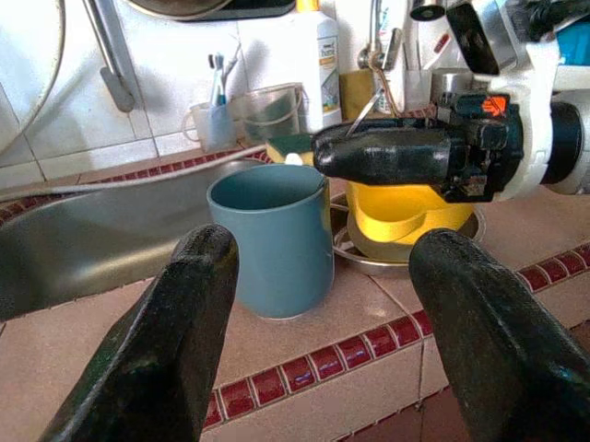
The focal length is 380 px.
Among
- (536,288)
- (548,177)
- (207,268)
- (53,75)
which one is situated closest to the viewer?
(207,268)

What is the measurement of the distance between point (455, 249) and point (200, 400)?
0.216ft

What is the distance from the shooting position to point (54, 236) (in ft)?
1.87

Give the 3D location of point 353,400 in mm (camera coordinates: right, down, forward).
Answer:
(38, 124, 250)

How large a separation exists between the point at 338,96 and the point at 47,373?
0.61 metres

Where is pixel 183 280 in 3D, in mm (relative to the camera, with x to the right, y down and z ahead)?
(-22, 12, 73)

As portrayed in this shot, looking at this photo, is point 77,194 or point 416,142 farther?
point 77,194

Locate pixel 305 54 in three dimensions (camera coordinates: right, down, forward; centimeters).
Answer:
(1.4, -27.9, 63.4)

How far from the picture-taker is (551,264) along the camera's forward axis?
29.7cm

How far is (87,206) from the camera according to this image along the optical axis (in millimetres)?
588

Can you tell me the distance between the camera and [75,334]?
0.28 meters

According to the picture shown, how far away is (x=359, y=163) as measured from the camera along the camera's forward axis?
19.1 centimetres

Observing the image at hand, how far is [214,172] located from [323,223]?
0.44 metres

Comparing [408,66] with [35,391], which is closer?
[35,391]

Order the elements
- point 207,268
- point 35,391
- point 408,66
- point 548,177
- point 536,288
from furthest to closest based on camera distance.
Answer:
point 408,66 → point 536,288 → point 35,391 → point 548,177 → point 207,268

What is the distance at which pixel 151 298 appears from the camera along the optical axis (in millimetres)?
68

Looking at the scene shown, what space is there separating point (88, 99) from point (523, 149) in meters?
0.64

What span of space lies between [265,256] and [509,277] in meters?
0.17

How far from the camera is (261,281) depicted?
0.24 meters

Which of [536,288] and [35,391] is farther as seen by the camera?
[536,288]

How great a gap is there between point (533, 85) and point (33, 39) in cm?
66.1

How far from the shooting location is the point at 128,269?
63.3 cm

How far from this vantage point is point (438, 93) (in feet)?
2.65
